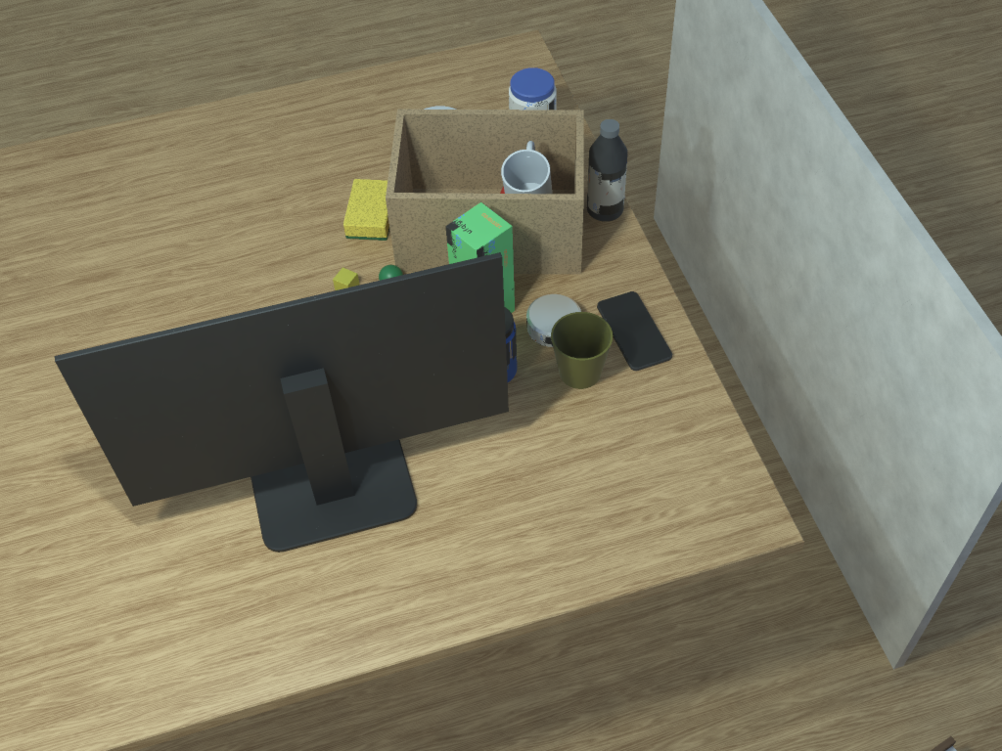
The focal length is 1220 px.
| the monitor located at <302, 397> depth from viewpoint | 1.5 meters |
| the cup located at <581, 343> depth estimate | 1.8 meters |
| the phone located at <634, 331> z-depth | 1.9 meters |
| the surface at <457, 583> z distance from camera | 1.6 meters |
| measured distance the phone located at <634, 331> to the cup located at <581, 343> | 0.1 meters |
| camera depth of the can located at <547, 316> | 1.9 meters |
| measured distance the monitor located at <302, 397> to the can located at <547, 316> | 0.5 meters |
